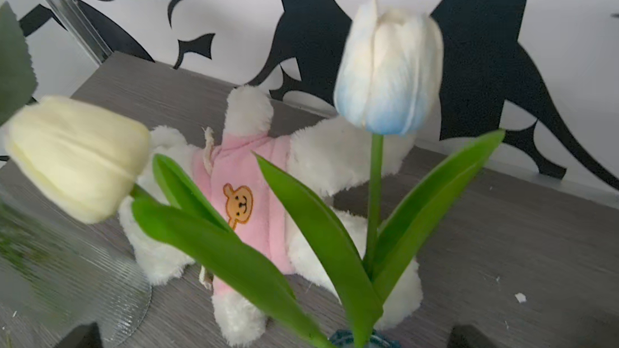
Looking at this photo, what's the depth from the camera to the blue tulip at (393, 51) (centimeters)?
It's about 12.2 centimeters away.
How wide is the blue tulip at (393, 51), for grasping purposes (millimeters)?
roughly 34 millimeters
